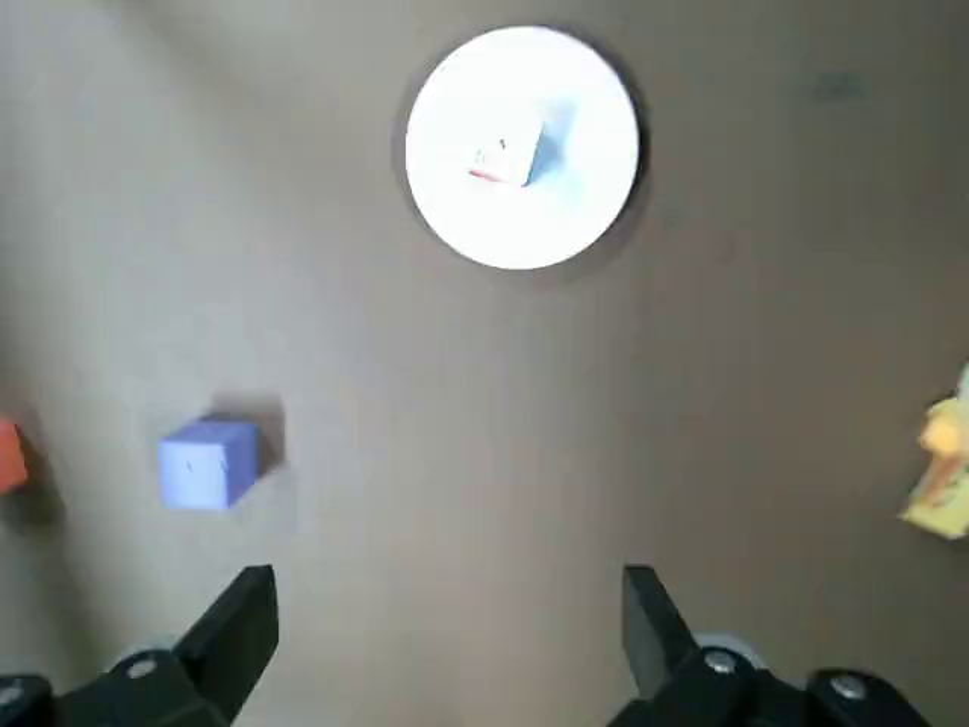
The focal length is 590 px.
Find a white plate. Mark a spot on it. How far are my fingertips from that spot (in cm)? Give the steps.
Where the fingertips would meet: pixel (454, 571), depth ≈ 15.6 cm
White plate: pixel (598, 205), depth ≈ 47.6 cm
Ahead = object depth − fingertip depth = 47.6 − 15.6 = 32.0 cm
Right of the fingertips ≈ 10.0 cm
Down from the fingertips ≈ -18.5 cm
Total distance = √(ahead² + right² + down²) = √(32.0² + 10.0² + (-18.5)²) = 38.3 cm
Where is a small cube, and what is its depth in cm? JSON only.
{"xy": [507, 147], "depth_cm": 43.7}
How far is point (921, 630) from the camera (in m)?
0.55
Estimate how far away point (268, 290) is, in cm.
51.7
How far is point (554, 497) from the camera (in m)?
0.54
